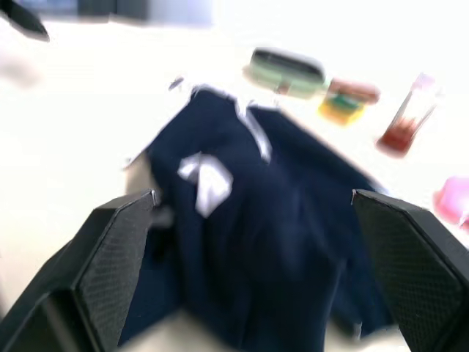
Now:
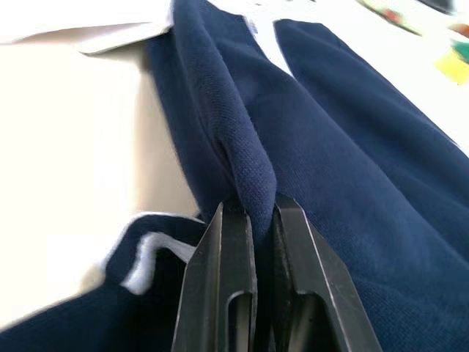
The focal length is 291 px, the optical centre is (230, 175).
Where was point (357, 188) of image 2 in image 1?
[272, 188]
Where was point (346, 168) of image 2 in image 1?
[263, 180]
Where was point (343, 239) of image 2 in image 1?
[269, 214]
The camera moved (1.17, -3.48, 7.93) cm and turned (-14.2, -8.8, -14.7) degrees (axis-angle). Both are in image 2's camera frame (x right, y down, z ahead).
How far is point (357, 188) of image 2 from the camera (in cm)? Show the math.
Same point in image 1: (272, 188)
Lens distortion: small
Without the rotation = (272, 188) rotated by (14.2, 8.8, 14.7) degrees = (324, 132)
Parallax in y = 132 − 188 = -56 px
Pixels from centre = 132 − 175 = -43 px
Depth = (focal length × move down − pixels from centre × move ahead) / parallax = (291 × (-3.48) − (-43) × 7.93) / (-56) = (-1012.68 − (-340.99)) / (-56) = -671.69 / (-56) = 12.0 cm
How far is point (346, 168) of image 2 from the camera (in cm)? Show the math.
Same point in image 1: (263, 180)
Lens distortion: small
Without the rotation = (263, 180) rotated by (14.2, 8.8, 14.7) degrees = (318, 121)
Parallax in y = 121 − 168 = -47 px
Pixels from centre = 121 − 175 = -54 px
Depth = (focal length × move down − pixels from centre × move ahead) / parallax = (291 × (-3.48) − (-54) × 7.93) / (-47) = (-1012.68 − (-428.22)) / (-47) = -584.46 / (-47) = 12.4 cm
